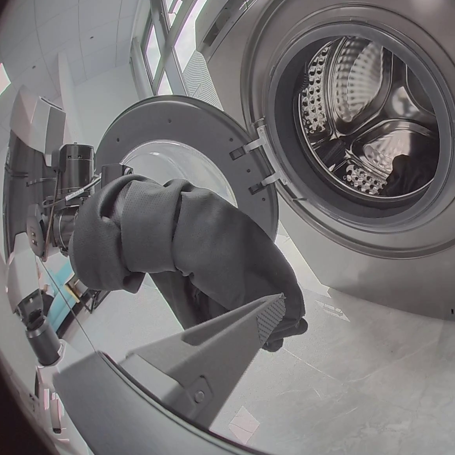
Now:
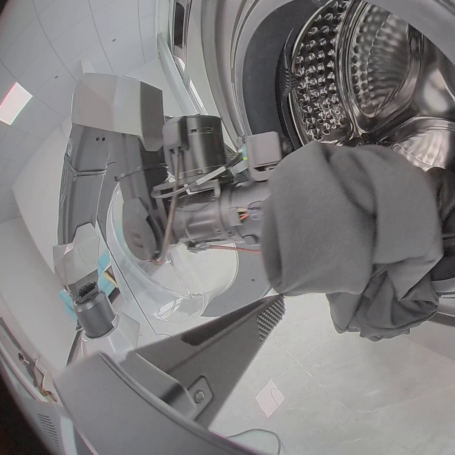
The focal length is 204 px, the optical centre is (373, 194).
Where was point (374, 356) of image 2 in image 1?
[357, 328]
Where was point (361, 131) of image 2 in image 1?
[339, 134]
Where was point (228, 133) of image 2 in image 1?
[243, 119]
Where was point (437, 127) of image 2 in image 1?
[401, 128]
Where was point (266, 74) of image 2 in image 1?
[293, 75]
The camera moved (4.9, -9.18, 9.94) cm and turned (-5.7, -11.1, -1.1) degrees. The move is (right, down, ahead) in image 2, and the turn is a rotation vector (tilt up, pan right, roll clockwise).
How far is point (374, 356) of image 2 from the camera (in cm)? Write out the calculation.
Same point in image 1: (357, 328)
Lens distortion: too large to triangulate
Depth by eye ≈ 42.7 cm
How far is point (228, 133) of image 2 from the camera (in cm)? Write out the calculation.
Same point in image 1: (243, 119)
Lens distortion: too large to triangulate
Depth by eye ≈ 27.9 cm
